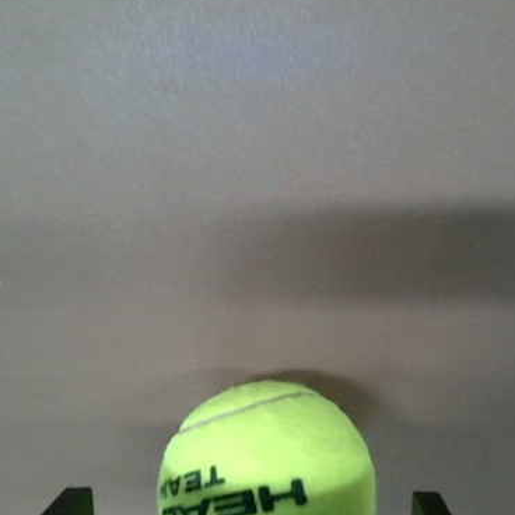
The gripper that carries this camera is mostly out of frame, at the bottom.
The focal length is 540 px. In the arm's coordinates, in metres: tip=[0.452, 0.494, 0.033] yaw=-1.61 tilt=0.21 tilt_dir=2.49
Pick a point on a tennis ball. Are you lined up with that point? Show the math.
Tennis ball: at (269, 484)
Spot straight below the gripper: (257, 502)
Gap right in the picture ~ 0.006 m
Gap up in the picture ~ 0.017 m
Picture right, in the arm's axes = (cos(yaw), sin(yaw)) = (cos(-1.61), sin(-1.61)) = (-0.039, -0.999)
Picture up, in the arm's axes = (-sin(yaw), cos(yaw)) = (0.999, -0.039)
Move = gap right * picture right + gap up * picture up = 0.006 * (-0.039, -0.999) + 0.017 * (0.999, -0.039) = (0.017, -0.007) m
Target = tip + move = (0.452, 0.494) + (0.017, -0.007) = (0.469, 0.487) m
Length of the move = sqrt(0.017**2 + (-0.007)**2) = 0.018 m
Lined up (within 0.02 m)? 0.018 < 0.02, so yes
